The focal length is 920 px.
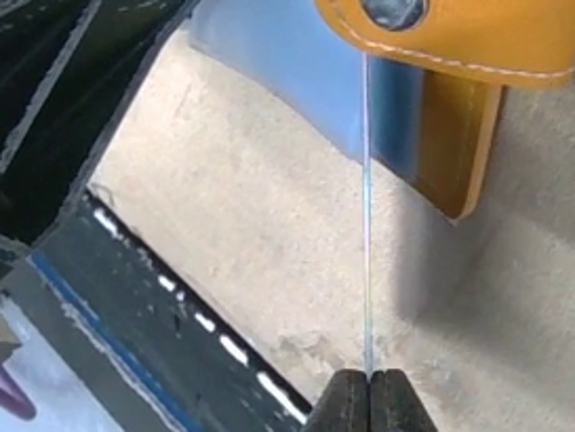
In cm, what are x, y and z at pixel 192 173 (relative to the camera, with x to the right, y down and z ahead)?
(-2.6, -1.1, 26.3)

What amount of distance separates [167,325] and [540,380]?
163 millimetres

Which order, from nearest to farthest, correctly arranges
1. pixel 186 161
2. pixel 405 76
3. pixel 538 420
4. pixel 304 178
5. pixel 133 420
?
pixel 405 76, pixel 538 420, pixel 304 178, pixel 186 161, pixel 133 420

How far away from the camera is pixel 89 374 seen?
0.39m

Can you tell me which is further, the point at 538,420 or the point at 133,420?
the point at 133,420

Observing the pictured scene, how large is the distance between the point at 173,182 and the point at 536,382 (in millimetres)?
132

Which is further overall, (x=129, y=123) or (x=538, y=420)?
(x=129, y=123)

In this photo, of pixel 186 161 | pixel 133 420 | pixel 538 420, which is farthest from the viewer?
pixel 133 420

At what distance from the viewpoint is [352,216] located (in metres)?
0.21

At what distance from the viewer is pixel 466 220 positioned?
0.591 ft

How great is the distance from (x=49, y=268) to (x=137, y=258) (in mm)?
84

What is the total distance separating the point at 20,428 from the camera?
1.763 feet

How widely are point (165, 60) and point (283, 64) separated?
69mm

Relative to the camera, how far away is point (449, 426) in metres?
0.21

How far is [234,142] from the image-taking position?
9.36 inches

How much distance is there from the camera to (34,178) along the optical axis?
0.18 m

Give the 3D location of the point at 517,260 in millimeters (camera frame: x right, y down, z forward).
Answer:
(44, 9, 173)

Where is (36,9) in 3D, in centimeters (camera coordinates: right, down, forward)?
(-4.1, -3.4, 15.9)

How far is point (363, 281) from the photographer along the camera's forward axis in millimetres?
216

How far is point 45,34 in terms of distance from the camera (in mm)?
164

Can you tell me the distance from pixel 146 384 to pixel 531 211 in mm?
215

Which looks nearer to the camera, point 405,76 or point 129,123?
point 405,76

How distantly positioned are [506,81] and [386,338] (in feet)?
0.32
